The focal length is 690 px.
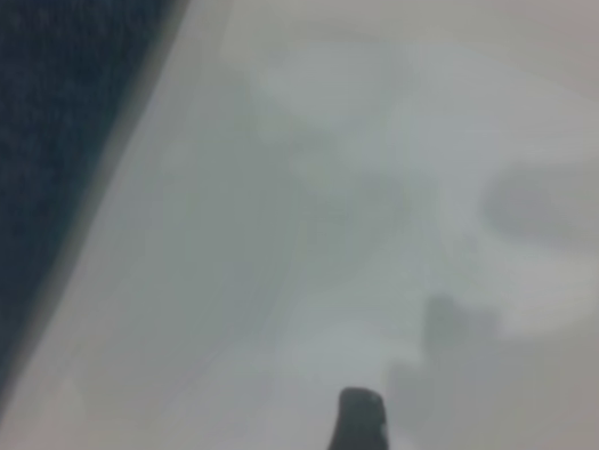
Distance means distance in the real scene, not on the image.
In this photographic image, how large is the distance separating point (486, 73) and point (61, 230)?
0.169 metres

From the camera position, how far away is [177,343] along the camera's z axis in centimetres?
26.3

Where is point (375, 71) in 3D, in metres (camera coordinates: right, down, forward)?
(0.027, -0.055, 0.250)

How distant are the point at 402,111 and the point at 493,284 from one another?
2.69 inches

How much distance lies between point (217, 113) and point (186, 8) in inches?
1.65

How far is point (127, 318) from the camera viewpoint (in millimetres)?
267

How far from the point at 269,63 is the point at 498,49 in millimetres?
81

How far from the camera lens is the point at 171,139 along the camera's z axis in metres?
0.262

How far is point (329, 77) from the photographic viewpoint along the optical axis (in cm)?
25.3

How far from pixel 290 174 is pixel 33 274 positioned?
10.9cm

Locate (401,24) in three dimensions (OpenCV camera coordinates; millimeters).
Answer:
(36, -71, 249)

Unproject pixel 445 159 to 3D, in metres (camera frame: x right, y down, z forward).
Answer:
(0.051, -0.023, 0.242)

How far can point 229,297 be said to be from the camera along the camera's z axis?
0.258 metres

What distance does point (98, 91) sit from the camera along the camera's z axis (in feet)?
0.879

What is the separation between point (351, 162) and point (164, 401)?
11.5 cm

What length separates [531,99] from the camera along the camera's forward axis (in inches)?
9.39

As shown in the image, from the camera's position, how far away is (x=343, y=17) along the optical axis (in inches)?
9.99

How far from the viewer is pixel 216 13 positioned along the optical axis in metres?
0.263
